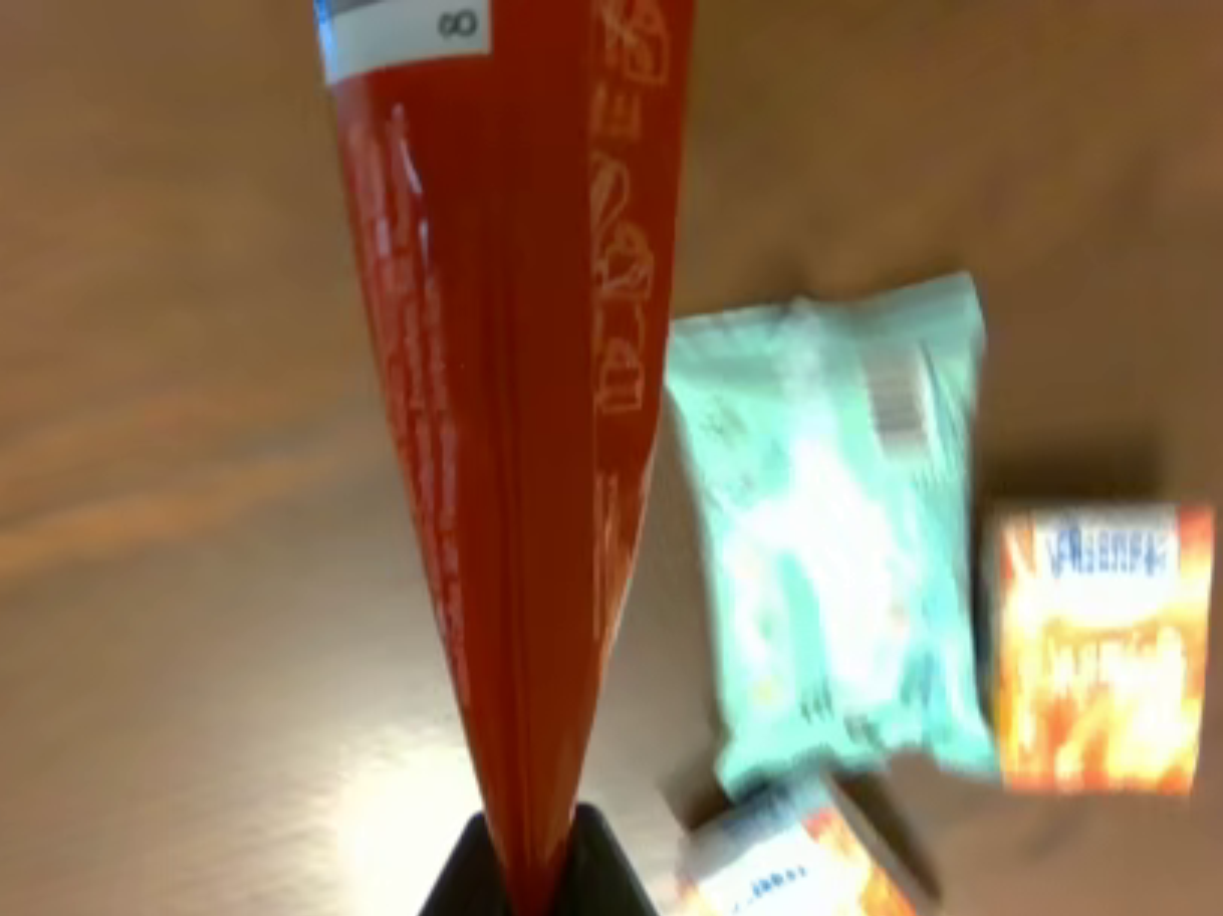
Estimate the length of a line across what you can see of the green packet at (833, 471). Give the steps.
Real span ~ 13.3 cm
Endpoints: (820, 304), (859, 770)
Span in the image = sqrt((859 - 820)**2 + (770 - 304)**2) = 468 px
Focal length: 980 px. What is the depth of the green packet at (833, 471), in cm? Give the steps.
Depth = focal length * real span / span in the image = 980 * 13.3 / 468 = 27.9 cm
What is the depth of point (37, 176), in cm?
28.1
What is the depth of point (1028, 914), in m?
0.304
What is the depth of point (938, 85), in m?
0.261
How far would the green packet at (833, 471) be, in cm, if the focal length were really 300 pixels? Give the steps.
Depth = focal length * real span / span in the image = 300 * 13.3 / 468 = 8.5 cm
